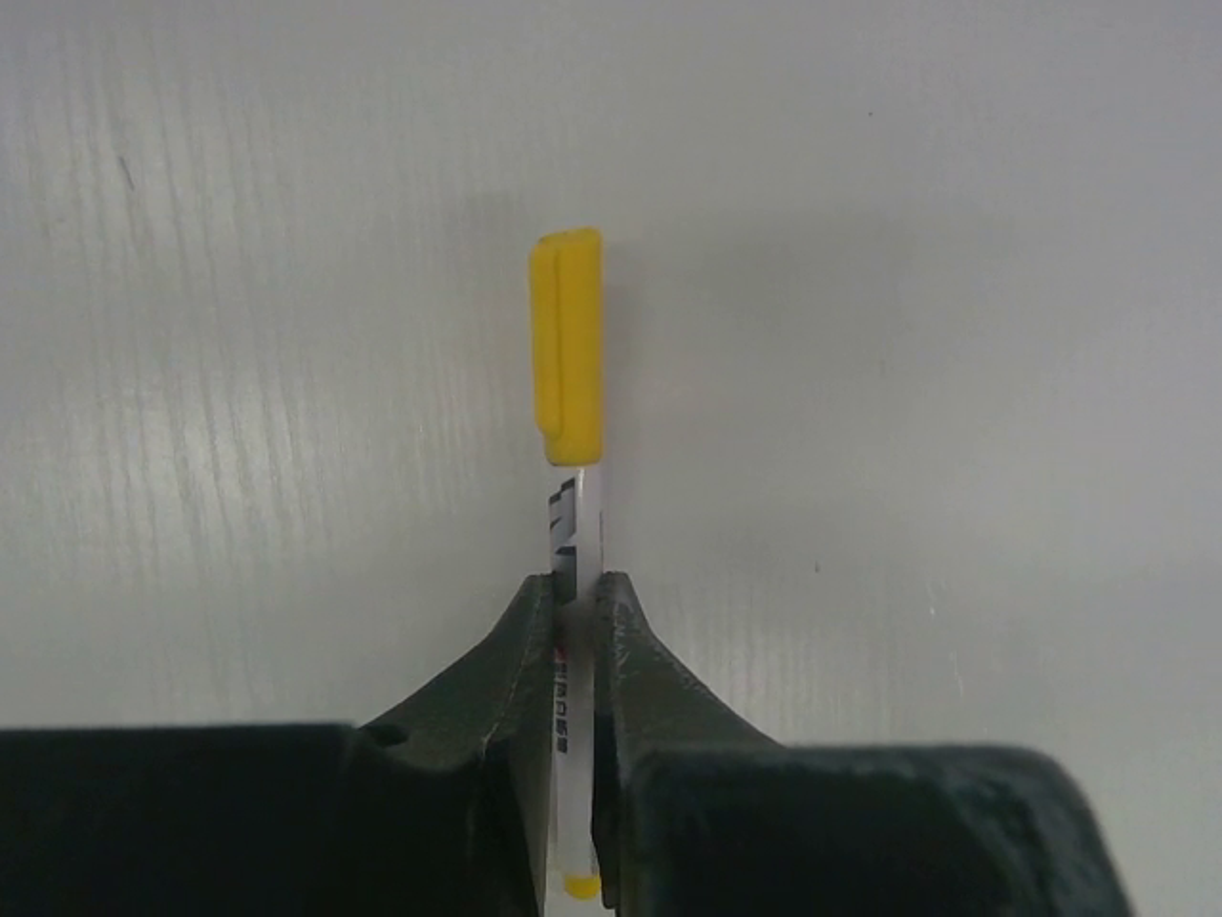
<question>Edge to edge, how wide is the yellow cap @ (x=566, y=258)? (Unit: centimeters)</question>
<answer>1.2 centimeters</answer>
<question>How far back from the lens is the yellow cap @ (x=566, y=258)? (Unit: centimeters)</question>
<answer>12.5 centimeters</answer>
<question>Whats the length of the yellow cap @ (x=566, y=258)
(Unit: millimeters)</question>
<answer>40 millimeters</answer>
